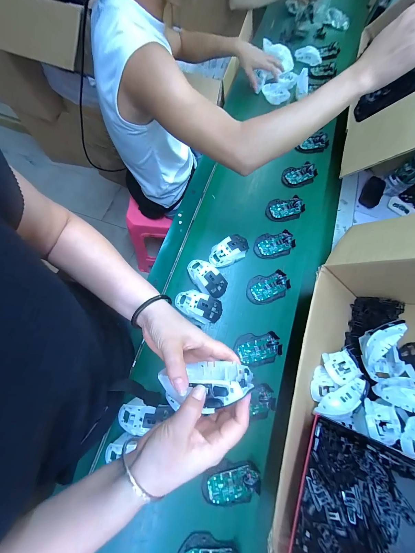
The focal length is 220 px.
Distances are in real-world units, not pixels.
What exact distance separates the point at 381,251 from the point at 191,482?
58.5cm

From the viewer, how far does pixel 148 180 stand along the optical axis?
716 millimetres

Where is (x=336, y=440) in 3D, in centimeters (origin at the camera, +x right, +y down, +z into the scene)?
(21.8, 27.7, 36.9)

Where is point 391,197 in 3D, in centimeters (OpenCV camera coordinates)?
(58.6, -25.5, 69.1)

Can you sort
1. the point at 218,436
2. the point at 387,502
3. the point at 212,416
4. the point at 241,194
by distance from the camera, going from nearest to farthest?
the point at 218,436, the point at 212,416, the point at 387,502, the point at 241,194

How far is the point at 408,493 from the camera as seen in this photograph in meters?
0.33

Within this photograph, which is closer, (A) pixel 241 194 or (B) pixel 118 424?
(B) pixel 118 424

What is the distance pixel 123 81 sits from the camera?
43.1 cm

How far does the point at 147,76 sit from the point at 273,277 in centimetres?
50.8

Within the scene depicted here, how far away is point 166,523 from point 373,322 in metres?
0.60

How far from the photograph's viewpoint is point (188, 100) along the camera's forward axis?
1.361 ft

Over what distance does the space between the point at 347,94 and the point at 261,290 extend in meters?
0.42

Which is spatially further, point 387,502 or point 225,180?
point 225,180

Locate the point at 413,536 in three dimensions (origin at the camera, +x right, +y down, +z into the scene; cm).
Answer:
(29.3, 37.0, 31.4)

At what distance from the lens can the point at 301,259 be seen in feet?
1.96

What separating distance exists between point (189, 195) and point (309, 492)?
0.70 metres

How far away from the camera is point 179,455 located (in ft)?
0.68

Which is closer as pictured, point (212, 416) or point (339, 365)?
point (212, 416)

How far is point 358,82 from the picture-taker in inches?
14.66

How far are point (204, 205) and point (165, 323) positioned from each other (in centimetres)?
47.2

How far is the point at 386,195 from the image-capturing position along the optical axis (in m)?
0.70

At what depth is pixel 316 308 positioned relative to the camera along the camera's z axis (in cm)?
56.5

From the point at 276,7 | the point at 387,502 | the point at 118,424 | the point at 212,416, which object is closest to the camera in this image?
the point at 212,416
